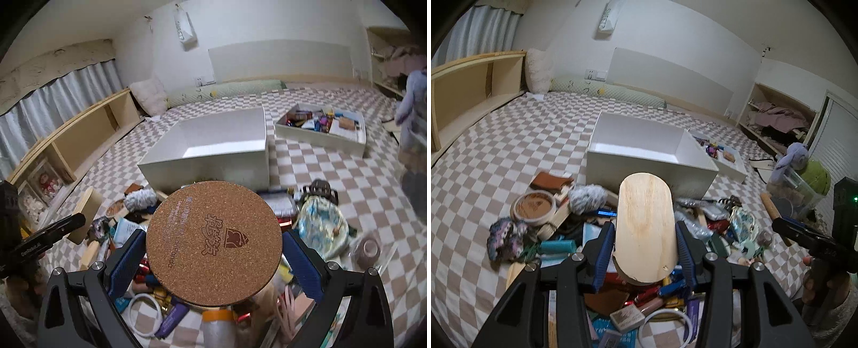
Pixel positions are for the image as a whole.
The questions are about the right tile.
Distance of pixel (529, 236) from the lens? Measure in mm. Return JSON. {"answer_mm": 229}
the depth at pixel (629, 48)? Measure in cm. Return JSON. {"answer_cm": 92.2}
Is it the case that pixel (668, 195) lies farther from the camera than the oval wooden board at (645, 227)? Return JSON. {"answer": true}
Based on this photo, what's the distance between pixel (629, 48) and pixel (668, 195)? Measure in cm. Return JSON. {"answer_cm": 130.0}
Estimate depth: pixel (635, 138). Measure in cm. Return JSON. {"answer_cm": 55.9}
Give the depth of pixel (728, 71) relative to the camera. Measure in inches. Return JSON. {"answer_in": 43.5}
